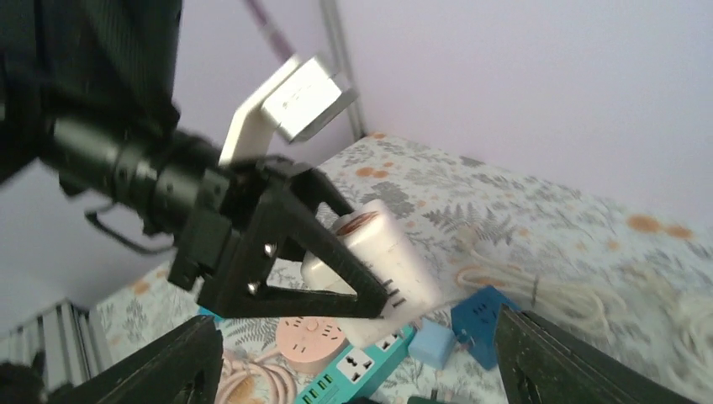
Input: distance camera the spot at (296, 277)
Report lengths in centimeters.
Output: Approx. 58.6 centimeters
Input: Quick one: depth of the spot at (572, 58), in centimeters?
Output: Approx. 49.9 centimeters
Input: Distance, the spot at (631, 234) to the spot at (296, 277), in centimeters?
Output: Approx. 50.3 centimeters
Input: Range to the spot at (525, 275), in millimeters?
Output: Approx. 450 millimeters
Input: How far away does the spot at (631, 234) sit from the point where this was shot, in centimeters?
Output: Approx. 51.0 centimeters
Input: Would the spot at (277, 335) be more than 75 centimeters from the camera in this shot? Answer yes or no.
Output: No
